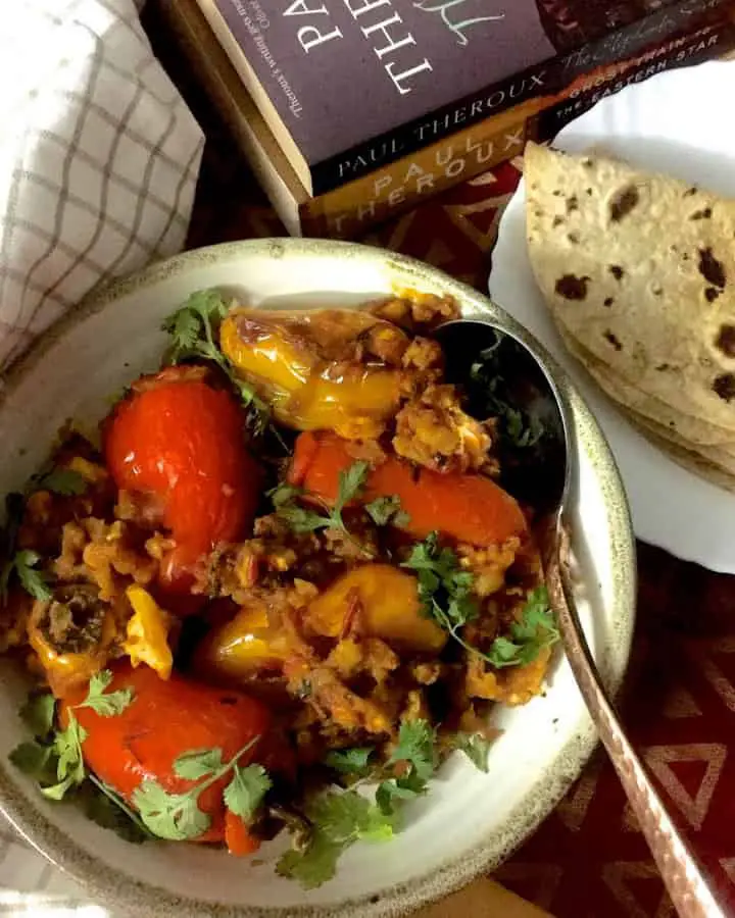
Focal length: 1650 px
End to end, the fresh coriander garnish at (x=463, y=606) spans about five centimetres.
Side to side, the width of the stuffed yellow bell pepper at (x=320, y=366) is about four centimetres.
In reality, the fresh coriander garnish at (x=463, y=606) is three centimetres wide.
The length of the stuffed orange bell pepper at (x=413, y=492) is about seven centimetres.
